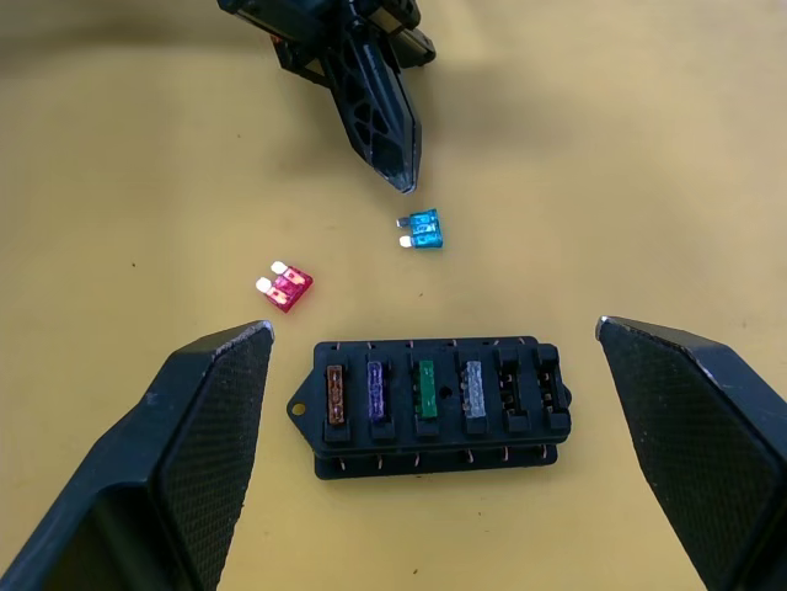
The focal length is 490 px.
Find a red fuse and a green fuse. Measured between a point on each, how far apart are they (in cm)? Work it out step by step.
Red fuse: pixel (293, 282), depth ≈ 20.4 cm
Green fuse: pixel (427, 397), depth ≈ 16.2 cm
Gap in the image plane ≈ 6.6 cm
Depth gap = 20.4 - 16.2 = 4.2 cm
Total distance = √(gap in the image plane² + depth gap²) = √(6.6² + 4.2²) = 7.8 cm
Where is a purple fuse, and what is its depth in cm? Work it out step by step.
Pixel: (373, 368)
Opposite edges: (374, 361), (377, 421)
Size in pixels = √((377 - 374)² + (421 - 361)²) = 60 px
True size ≈ 2.0 cm
Distance = focal length · true size / size in pixels = 490 · 2.0 / 60 = 16.3 cm
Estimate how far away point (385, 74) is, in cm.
20.7
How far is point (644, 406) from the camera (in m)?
0.089
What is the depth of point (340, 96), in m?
0.214
